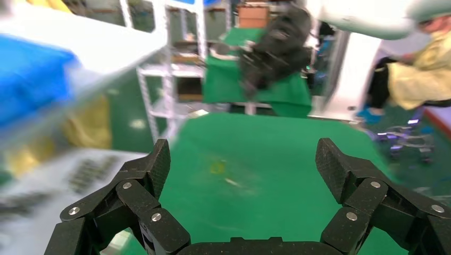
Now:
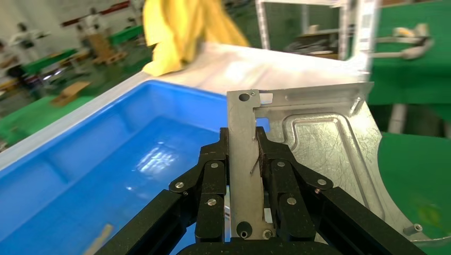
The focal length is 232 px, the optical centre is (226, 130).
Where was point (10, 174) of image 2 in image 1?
out of view
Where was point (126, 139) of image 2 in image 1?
out of view
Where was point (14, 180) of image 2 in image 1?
out of view
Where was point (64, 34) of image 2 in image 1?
out of view
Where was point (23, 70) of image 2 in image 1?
out of view
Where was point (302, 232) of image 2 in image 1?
on the gripper
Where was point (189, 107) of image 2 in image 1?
out of view
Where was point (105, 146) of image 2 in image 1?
out of view
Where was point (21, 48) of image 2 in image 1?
out of view
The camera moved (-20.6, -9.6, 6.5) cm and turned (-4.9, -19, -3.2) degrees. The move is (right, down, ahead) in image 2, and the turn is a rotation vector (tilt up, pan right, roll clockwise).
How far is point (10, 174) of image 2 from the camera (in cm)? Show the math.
In image 1: out of view, so can't triangulate
Depth by eye ≈ 27.1 cm
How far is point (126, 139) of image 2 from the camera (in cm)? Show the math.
In image 1: out of view, so can't triangulate
Depth by eye ≈ 40.4 cm
